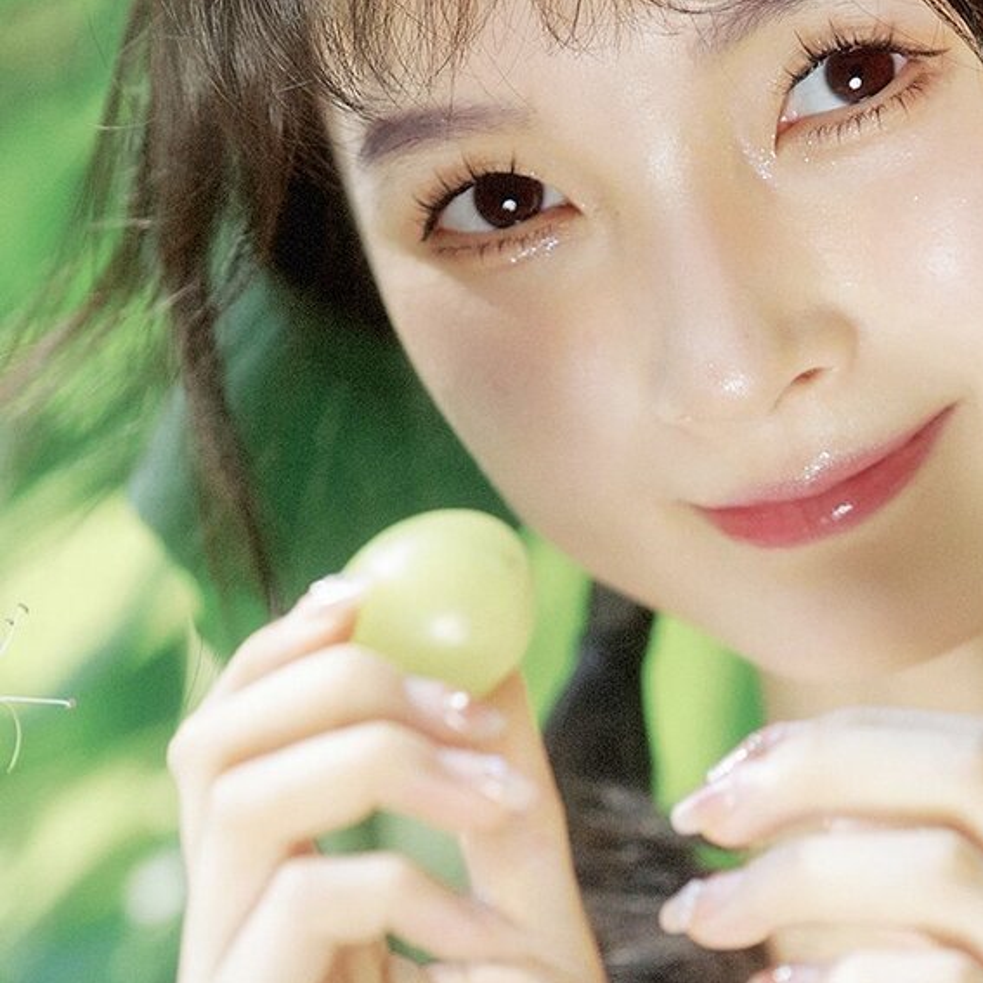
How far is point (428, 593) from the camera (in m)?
2.905
